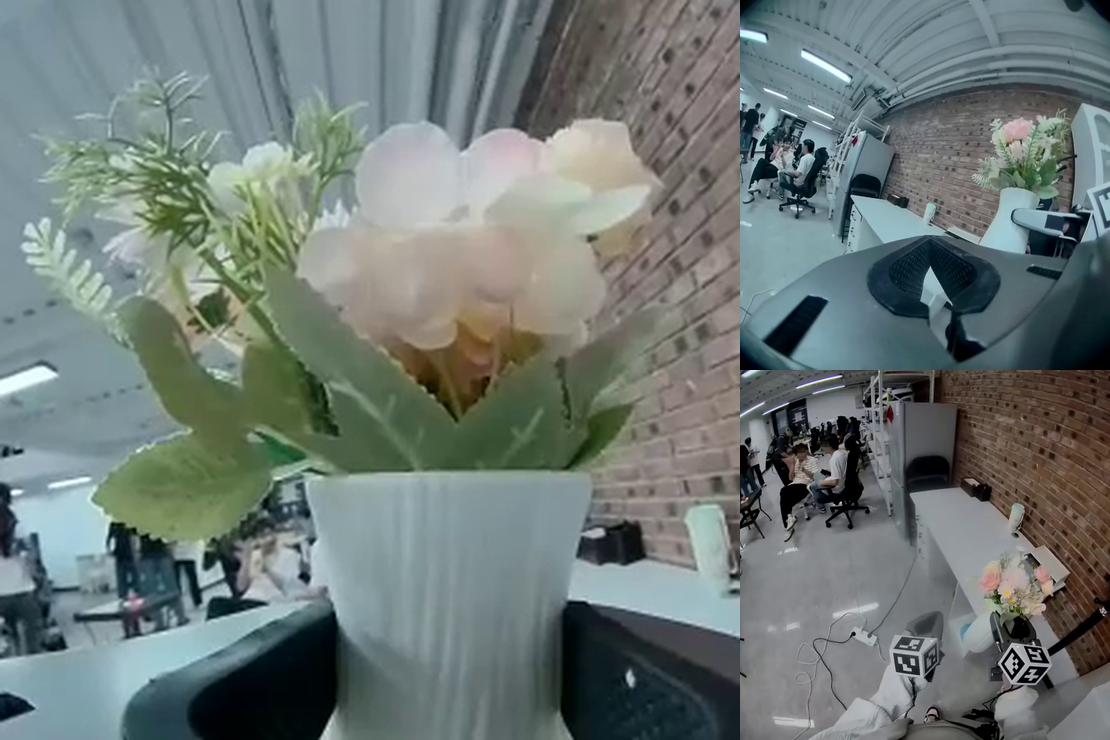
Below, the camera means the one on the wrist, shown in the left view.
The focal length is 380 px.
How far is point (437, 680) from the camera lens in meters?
0.06

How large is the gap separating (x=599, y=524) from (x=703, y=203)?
1122 millimetres

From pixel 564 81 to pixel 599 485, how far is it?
1407 millimetres

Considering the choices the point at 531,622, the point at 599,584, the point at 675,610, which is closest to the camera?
the point at 531,622

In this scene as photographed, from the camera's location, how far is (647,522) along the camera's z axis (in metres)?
0.90

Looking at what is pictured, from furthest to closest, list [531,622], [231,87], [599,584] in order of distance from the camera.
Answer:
[231,87], [599,584], [531,622]

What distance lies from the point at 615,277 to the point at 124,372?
484.4 centimetres

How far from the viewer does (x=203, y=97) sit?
1.52 metres

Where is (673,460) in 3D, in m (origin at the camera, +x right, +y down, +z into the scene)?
(0.789, 0.223, 0.787)

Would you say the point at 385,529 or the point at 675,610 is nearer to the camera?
the point at 385,529

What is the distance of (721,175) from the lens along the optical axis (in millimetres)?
542

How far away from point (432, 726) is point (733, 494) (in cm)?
95.6

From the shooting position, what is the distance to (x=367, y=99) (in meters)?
1.68

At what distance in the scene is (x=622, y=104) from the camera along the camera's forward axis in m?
0.78

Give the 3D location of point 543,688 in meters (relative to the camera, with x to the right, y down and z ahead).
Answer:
(0.037, 0.071, 0.062)

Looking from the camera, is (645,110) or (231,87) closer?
(645,110)

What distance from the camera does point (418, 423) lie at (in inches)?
3.04

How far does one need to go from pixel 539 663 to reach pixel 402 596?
3.6 centimetres

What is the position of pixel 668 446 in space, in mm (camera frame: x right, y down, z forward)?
(781, 184, 805)

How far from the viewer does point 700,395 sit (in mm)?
680

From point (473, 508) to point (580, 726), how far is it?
0.196 ft

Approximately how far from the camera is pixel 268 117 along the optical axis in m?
1.69
